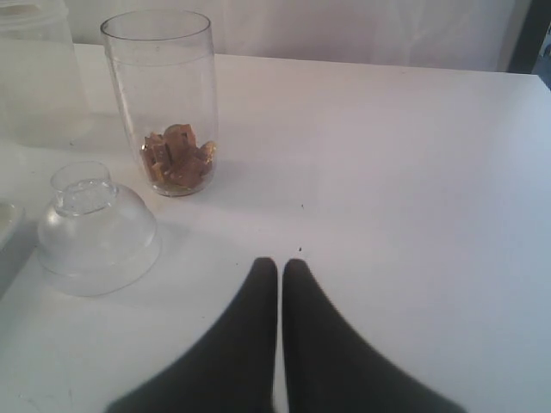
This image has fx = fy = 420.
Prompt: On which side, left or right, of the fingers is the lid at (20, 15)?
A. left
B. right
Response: A

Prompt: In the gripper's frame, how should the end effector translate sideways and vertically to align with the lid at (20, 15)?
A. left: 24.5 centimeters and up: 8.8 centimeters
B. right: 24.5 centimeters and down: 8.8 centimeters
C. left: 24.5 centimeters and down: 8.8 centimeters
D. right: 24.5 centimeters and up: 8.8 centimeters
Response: A

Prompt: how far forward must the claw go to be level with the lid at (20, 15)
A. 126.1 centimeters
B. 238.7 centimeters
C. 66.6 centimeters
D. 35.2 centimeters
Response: D

